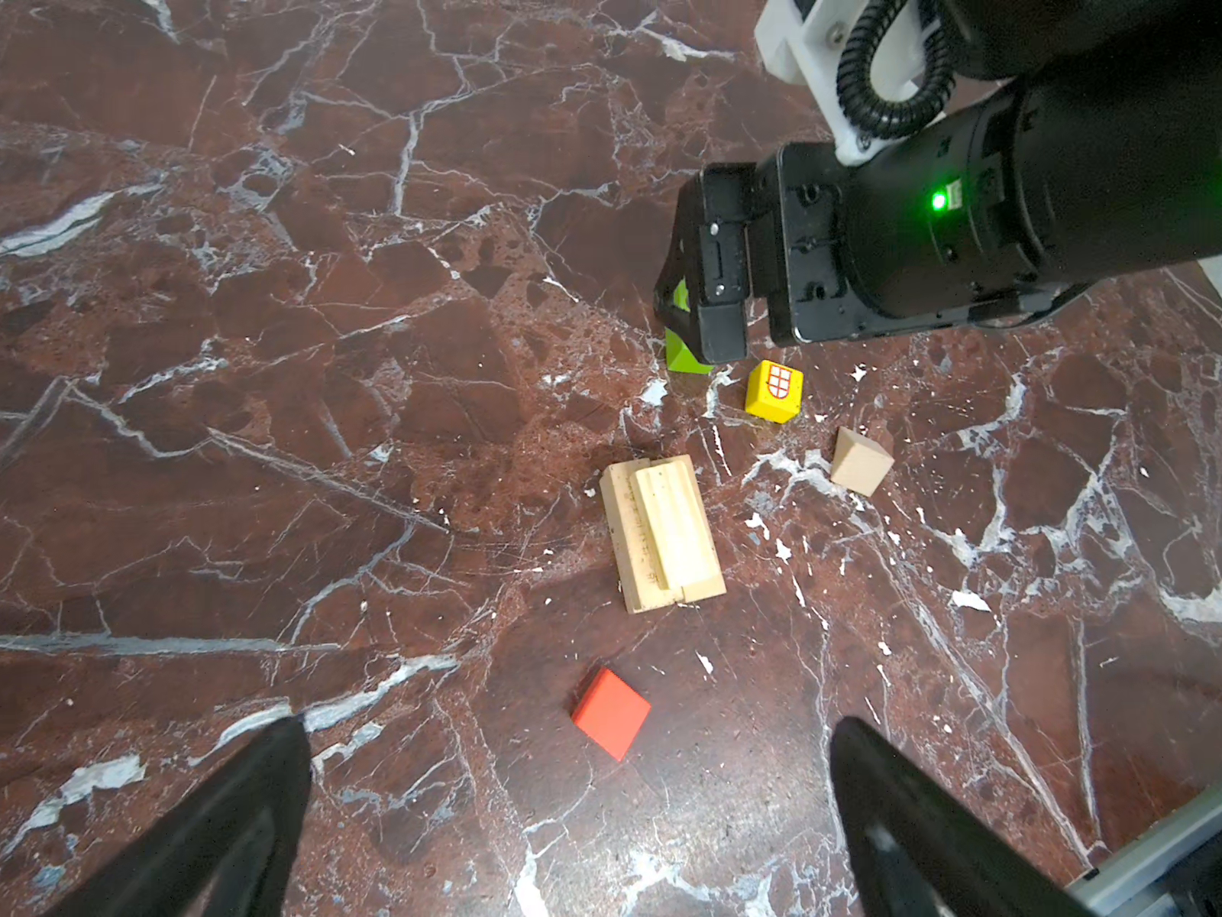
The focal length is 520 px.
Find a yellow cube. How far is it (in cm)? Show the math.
Position in the image: (774, 383)
Edge pixels: (748, 383), (801, 401)
Span in pixels = √((801 − 748)² + (401 − 383)²) = 56 px
True span ≈ 3.5 cm
Distance from the camera = focal length × true span / span in pixels = 520 × 3.5 / 56 = 32.5 cm
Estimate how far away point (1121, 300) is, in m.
0.444
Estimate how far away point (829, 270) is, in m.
0.190
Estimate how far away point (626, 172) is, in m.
0.386
